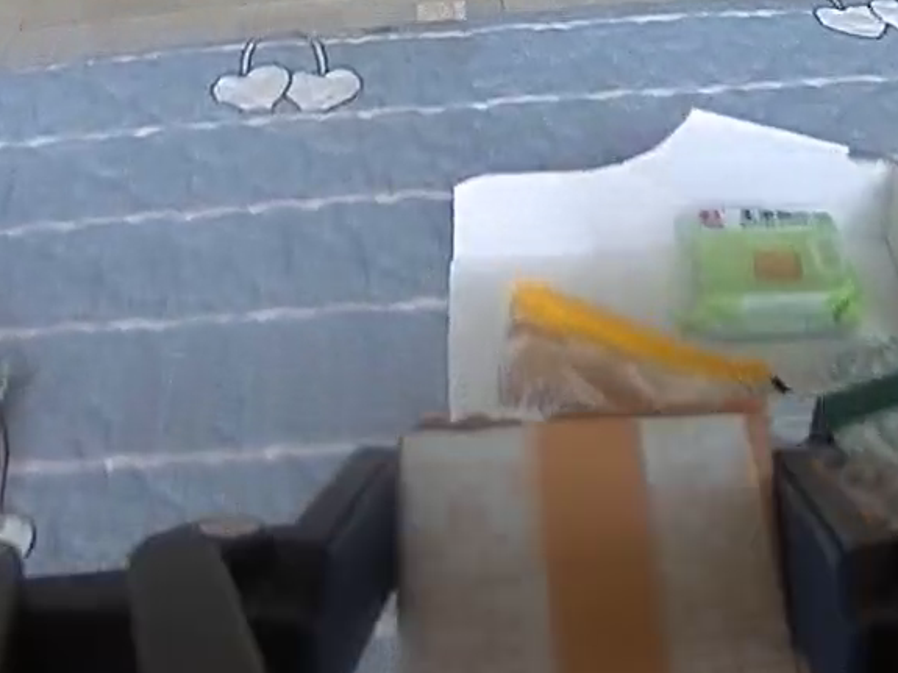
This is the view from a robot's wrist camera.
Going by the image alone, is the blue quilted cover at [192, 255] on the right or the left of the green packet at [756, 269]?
left
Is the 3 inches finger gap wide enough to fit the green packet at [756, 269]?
Yep
